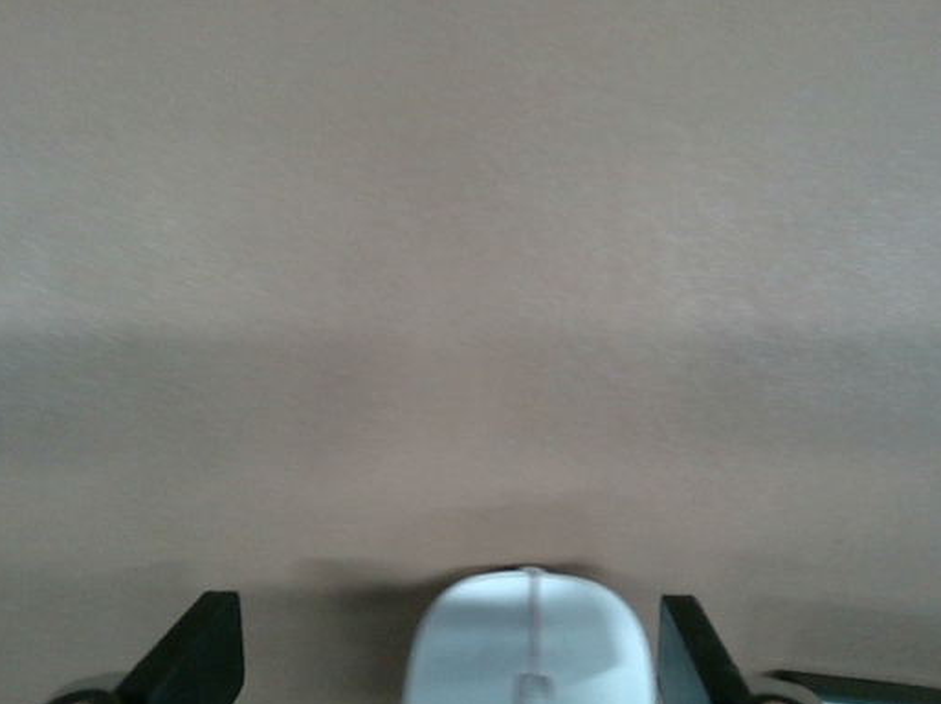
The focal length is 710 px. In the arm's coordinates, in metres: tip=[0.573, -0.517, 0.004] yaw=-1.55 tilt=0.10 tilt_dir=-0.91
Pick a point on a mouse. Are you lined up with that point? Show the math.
Mouse: pixel (527, 692)
Where the gripper would land: (450, 639)
Gap right in the picture ≈ 0.016 m
Gap up in the picture ≈ -0.007 m
Picture right, in the arm's axes = (cos(yaw), sin(yaw)) = (cos(-1.55), sin(-1.55)) = (0.021, -1.000)
Picture up, in the arm's axes = (-sin(yaw), cos(yaw)) = (1.000, 0.021)
Move = gap right × picture right + gap up × picture up = 0.016 × (0.021, -1.000) + (-0.007) × (1.000, 0.021) = (-0.007, -0.016) m
Goal = tip + move = (0.573, -0.517) + (-0.007, -0.016) = (0.566, -0.533) m
Length of the move = √((-0.007)² + (-0.016)²) = 0.017 m
Lined up (within 0.02 m)? 0.017 < 0.02, so yes
